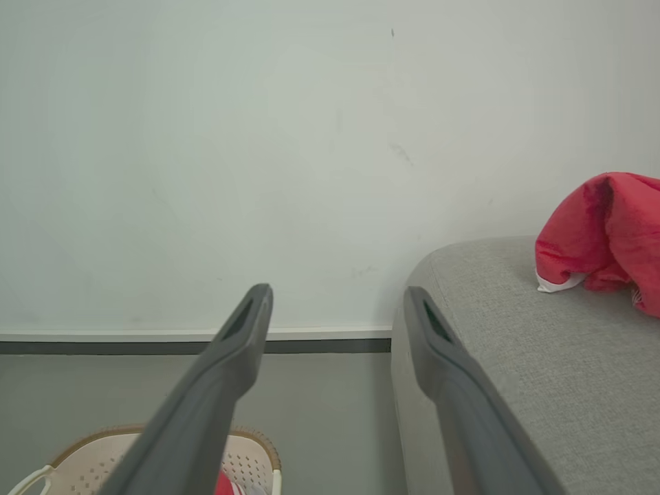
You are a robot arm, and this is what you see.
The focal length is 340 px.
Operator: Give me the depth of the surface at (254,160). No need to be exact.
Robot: 562 millimetres.
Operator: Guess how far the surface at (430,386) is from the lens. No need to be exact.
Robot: 82 millimetres.
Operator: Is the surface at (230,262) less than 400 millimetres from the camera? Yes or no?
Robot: No.
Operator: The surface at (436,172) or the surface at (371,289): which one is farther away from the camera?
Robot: The surface at (371,289).
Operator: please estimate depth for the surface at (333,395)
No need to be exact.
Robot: 641 millimetres.
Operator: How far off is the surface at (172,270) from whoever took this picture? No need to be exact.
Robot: 667 millimetres.
